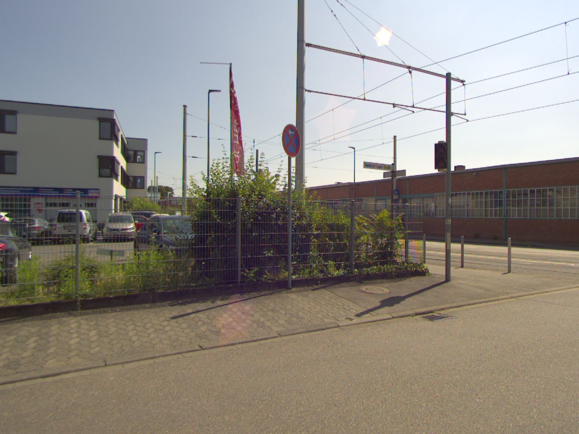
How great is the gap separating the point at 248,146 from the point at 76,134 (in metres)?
35.2

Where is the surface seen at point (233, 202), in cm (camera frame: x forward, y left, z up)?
(701, 99, 25)

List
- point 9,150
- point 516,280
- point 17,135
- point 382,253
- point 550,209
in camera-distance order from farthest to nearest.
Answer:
point 9,150
point 17,135
point 550,209
point 382,253
point 516,280

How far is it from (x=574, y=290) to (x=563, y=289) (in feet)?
0.57

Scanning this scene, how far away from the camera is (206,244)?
7216 mm

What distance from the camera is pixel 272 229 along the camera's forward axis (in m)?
8.09

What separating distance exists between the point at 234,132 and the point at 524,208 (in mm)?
21035

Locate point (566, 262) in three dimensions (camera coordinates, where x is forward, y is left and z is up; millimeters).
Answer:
(10924, -7849, -1239)

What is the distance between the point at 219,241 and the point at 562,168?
25.7 meters

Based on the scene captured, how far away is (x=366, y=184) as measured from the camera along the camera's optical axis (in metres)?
42.5

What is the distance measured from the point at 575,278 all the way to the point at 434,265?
9.37 feet

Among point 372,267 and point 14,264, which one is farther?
point 372,267

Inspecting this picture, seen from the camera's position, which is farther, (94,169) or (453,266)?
(94,169)

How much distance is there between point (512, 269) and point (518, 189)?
69.6 ft

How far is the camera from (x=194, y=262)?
804 cm

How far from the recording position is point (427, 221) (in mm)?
34471

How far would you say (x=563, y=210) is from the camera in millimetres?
24645

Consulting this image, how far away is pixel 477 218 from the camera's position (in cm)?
2992

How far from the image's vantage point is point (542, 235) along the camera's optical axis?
84.4ft

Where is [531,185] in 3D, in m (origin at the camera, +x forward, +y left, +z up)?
(26.28, -16.49, 2.08)

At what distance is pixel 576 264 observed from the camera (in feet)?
34.6

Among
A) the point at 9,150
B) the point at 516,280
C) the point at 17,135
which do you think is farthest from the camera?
the point at 9,150

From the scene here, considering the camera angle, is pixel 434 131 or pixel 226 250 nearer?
pixel 226 250
